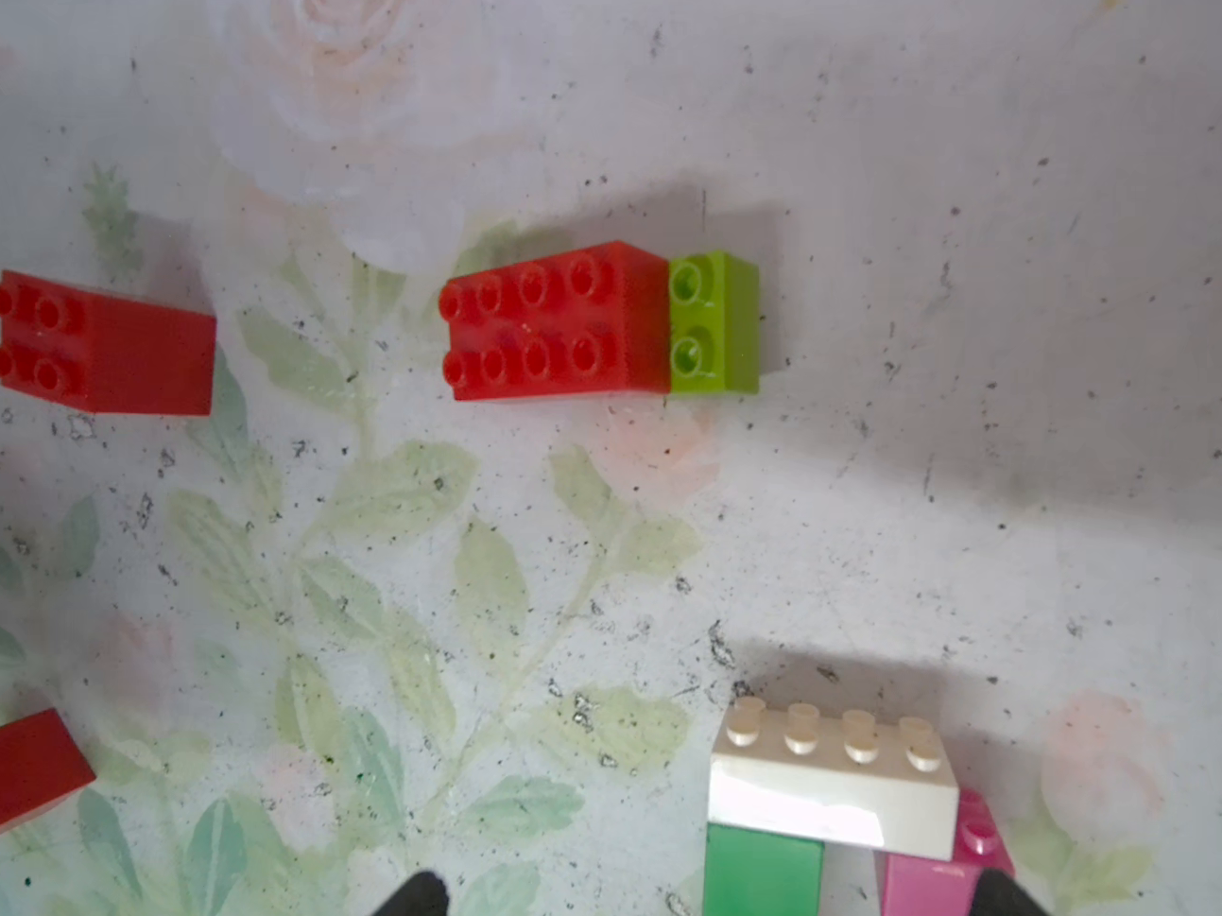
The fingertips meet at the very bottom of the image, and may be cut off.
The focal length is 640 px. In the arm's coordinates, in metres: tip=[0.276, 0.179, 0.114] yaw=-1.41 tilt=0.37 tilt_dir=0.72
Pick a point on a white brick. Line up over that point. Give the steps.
White brick: at (832, 788)
Going straight down, the gripper lands at: (778, 658)
Offset right in the picture ≈ 0.018 m
Offset up in the picture ≈ -0.021 m
Picture right, in the arm's axes = (cos(yaw), sin(yaw)) = (cos(-1.41), sin(-1.41)) = (0.160, -0.987)
Picture up, in the arm's axes = (-sin(yaw), cos(yaw)) = (0.987, 0.160)
Move = offset right × picture right + offset up × picture up = 0.018 × (0.160, -0.987) + (-0.021) × (0.987, 0.160) = (-0.018, -0.021) m
Goal = tip + move = (0.276, 0.179) + (-0.018, -0.021) = (0.258, 0.158) m
Distance to move = √((-0.018)² + (-0.021)²) = 0.028 m
Already lined up (within 0.02 m)? 0.028 ≥ 0.02, so no
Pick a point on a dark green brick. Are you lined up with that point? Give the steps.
Dark green brick: at (761, 897)
Going straight down, the gripper lands at: (778, 658)
Offset right in the picture ≈ -0.001 m
Offset up in the picture ≈ -0.054 m
Picture right, in the arm's axes = (cos(yaw), sin(yaw)) = (cos(-1.41), sin(-1.41)) = (0.160, -0.987)
Picture up, in the arm's axes = (-sin(yaw), cos(yaw)) = (0.987, 0.160)
Move = offset right × picture right + offset up × picture up = -0.001 × (0.160, -0.987) + (-0.054) × (0.987, 0.160) = (-0.053, -0.008) m
Goal = tip + move = (0.276, 0.179) + (-0.053, -0.008) = (0.223, 0.171) m
Distance to move = √((-0.053)² + (-0.008)²) = 0.054 m
Lined up (within 0.02 m)? 0.054 ≥ 0.02, so no
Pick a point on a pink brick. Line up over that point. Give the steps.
Pink brick: at (924, 888)
Going straight down, the gripper lands at: (778, 658)
Offset right in the picture ≈ 0.042 m
Offset up in the picture ≈ -0.044 m
Picture right, in the arm's axes = (cos(yaw), sin(yaw)) = (cos(-1.41), sin(-1.41)) = (0.160, -0.987)
Picture up, in the arm's axes = (-sin(yaw), cos(yaw)) = (0.987, 0.160)
Move = offset right × picture right + offset up × picture up = 0.042 × (0.160, -0.987) + (-0.044) × (0.987, 0.160) = (-0.037, -0.048) m
Goal = tip + move = (0.276, 0.179) + (-0.037, -0.048) = (0.239, 0.131) m
Distance to move = √((-0.037)² + (-0.048)²) = 0.061 m
Already lined up (within 0.02 m)? 0.061 ≥ 0.02, so no
